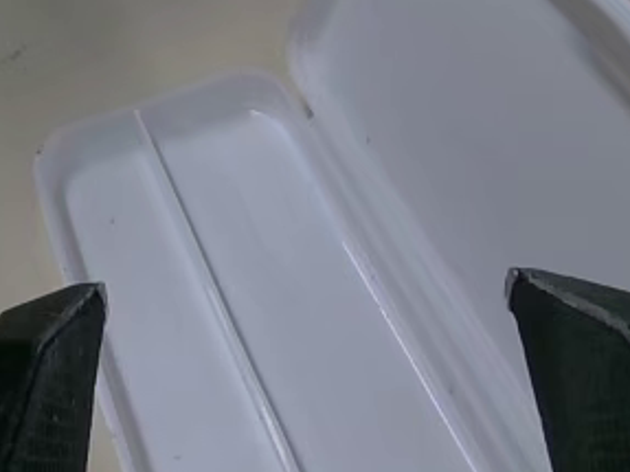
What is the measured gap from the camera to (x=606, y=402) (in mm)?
82

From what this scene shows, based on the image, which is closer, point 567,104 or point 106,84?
point 567,104

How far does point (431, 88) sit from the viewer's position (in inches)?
9.54

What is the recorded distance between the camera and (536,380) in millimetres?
101

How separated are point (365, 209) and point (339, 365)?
0.052 metres

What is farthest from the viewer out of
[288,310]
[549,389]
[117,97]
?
[117,97]

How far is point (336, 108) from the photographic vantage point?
28.0 cm

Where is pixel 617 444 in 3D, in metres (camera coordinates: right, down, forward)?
(0.027, 0.019, 0.080)

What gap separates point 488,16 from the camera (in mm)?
222

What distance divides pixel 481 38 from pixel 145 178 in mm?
114

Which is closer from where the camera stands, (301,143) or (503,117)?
(503,117)

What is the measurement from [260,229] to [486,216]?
0.225ft

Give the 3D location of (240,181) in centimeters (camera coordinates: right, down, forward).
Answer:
(-2.4, -1.7, 27.1)

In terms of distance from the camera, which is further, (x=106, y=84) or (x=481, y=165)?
(x=106, y=84)

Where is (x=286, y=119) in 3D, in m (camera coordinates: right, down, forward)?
(-0.010, -0.039, 0.286)

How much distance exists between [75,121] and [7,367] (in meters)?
0.226

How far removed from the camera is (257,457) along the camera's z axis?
0.220 metres

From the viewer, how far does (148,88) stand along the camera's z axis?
29.8 centimetres

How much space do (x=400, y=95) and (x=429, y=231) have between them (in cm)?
4.1

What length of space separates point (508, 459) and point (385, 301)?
54 mm

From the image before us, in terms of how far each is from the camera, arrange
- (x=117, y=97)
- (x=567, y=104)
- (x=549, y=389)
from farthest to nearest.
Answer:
1. (x=117, y=97)
2. (x=567, y=104)
3. (x=549, y=389)

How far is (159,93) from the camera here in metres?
0.297

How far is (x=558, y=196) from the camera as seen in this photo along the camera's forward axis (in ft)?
0.689
